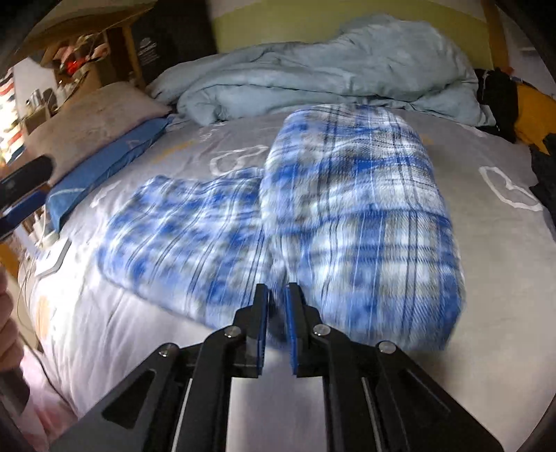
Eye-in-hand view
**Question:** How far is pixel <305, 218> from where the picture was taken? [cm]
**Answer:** Approx. 12.3 cm.

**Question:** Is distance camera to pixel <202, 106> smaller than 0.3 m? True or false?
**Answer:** False.

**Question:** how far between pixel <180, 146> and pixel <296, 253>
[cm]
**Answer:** Approx. 59.4 cm.

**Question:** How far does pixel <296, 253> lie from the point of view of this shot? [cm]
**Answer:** Approx. 12.2 cm.

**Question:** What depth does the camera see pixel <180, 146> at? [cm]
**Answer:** Approx. 55.6 cm.

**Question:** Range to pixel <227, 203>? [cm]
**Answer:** Approx. 21.8 cm.

